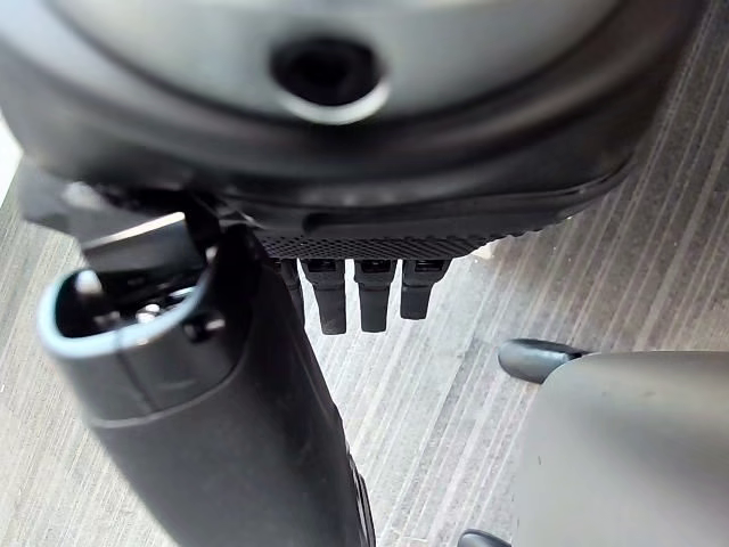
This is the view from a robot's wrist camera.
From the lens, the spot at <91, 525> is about 71.8 cm away.
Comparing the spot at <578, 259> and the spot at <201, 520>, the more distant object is the spot at <578, 259>.
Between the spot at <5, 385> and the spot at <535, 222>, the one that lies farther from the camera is the spot at <5, 385>.
